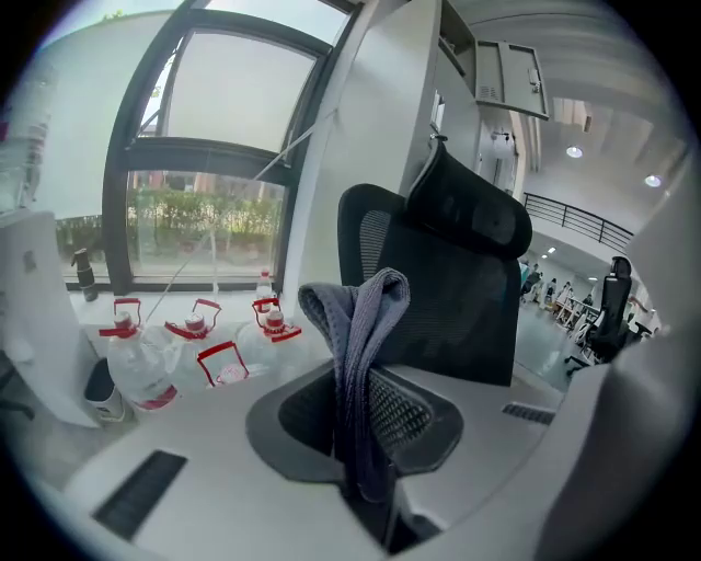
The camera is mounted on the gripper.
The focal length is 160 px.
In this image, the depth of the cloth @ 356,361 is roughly 86 mm.
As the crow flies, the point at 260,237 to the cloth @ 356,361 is 977 mm.
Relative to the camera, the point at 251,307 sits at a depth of 718 mm.
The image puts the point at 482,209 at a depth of 278 mm.
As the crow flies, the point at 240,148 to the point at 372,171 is 686 mm.
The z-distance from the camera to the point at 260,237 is 867 mm.
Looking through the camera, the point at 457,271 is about 319 mm away.
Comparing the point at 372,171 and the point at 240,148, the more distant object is the point at 240,148.
